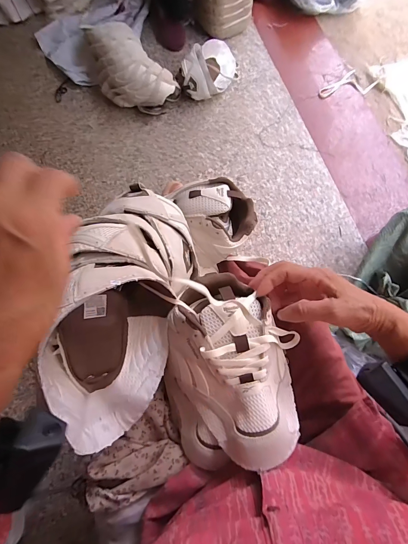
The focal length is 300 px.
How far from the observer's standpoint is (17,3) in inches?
44.90

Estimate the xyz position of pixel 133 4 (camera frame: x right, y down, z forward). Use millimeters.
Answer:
(-258, -973, 1078)

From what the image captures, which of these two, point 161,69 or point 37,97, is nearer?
point 161,69

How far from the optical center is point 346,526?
0.22 metres

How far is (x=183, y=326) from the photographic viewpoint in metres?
0.34

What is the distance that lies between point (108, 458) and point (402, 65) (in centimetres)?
140.0

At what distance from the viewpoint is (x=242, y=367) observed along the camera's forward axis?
1.084ft

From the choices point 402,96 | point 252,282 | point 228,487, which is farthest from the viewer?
point 402,96

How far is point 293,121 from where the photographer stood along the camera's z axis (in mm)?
975

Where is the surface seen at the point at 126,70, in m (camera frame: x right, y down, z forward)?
(-0.232, -0.602, 0.886)

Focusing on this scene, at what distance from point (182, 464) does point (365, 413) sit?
0.795 feet

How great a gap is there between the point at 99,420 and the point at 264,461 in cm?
18.9

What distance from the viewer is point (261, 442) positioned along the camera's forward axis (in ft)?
1.00

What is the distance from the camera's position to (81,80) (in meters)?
1.04

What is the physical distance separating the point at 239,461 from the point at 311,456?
91 mm

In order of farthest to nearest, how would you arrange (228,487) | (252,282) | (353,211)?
(353,211)
(252,282)
(228,487)

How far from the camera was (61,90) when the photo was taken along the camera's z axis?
3.473 feet

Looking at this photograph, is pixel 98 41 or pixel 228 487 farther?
pixel 98 41

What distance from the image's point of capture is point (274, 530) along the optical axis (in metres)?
0.22

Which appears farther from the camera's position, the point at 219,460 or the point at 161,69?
the point at 161,69

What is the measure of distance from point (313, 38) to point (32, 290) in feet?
4.42

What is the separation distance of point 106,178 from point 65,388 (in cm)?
79.4

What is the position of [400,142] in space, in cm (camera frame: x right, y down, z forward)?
(63.6, -41.9, 95.6)
